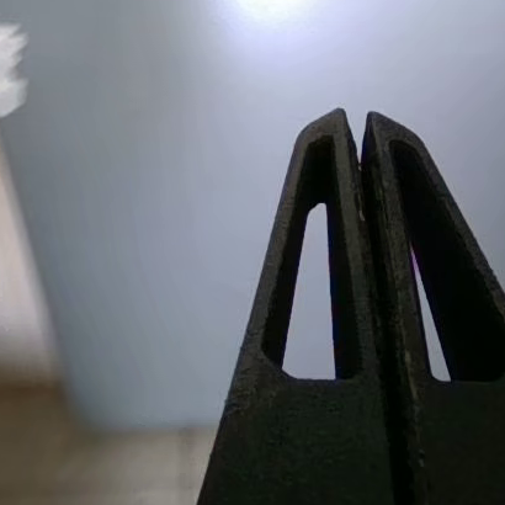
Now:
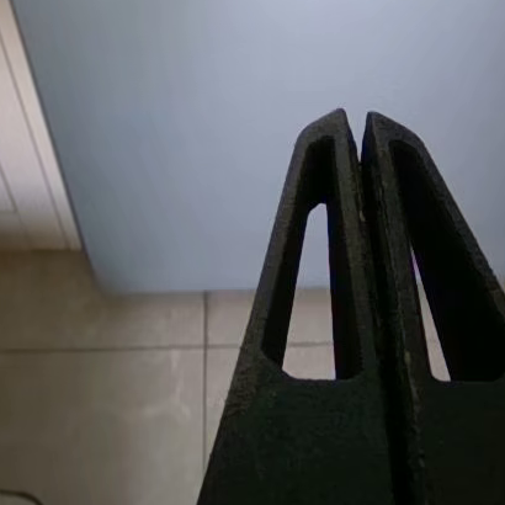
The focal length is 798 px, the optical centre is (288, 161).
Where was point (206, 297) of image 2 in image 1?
[184, 434]
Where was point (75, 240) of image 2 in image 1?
[53, 376]
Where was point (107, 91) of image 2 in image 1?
[91, 236]
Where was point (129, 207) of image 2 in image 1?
[110, 345]
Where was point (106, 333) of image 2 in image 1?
[83, 471]
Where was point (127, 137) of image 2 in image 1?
[109, 278]
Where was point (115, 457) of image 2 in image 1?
out of view
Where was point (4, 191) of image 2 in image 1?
out of view
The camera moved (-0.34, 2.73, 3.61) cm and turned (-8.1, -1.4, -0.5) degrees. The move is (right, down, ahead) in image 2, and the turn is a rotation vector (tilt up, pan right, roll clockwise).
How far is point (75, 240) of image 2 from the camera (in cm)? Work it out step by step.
In image 1: (53, 376)
Lens distortion: small
Corrected for the turn = (53, 376) rotated by (8.1, 1.4, 0.5) degrees = (79, 256)
Shift in y = 256 - 240 = 16 px
Pixels from centre = 256 - 161 = 95 px
Depth = (focal length * move down - pixels from centre * move ahead) / shift = (798 * 2.73 - 95 * 3.61) / 16 = (2178.54 - 342.95) / 16 = 1835.59 / 16 = 114.7 cm
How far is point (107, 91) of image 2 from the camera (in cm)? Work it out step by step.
In image 1: (91, 236)
Lens distortion: small
Corrected for the turn = (91, 236) rotated by (8.1, 1.4, 0.5) degrees = (112, 121)
Shift in y = 121 - 91 = 30 px
Pixels from centre = 121 - 161 = -40 px
Depth = (focal length * move down - pixels from centre * move ahead) / shift = (798 * 2.73 - (-40) * 3.61) / 30 = (2178.54 - (-144.4)) / 30 = 2322.94 / 30 = 77.4 cm
